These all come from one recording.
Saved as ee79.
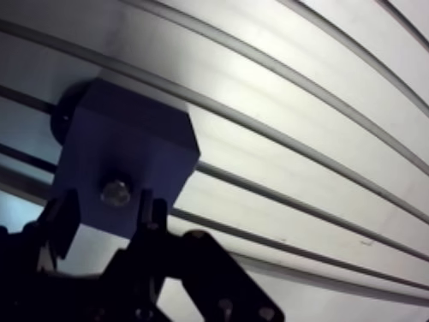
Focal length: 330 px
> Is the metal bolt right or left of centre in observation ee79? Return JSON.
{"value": "left"}
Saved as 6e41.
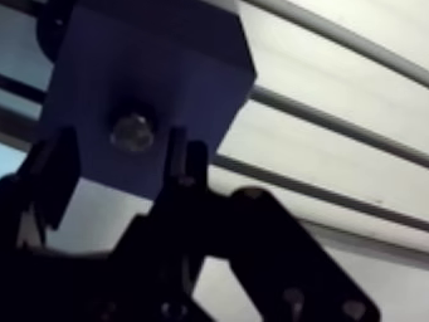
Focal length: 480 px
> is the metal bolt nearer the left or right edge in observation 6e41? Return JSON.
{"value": "left"}
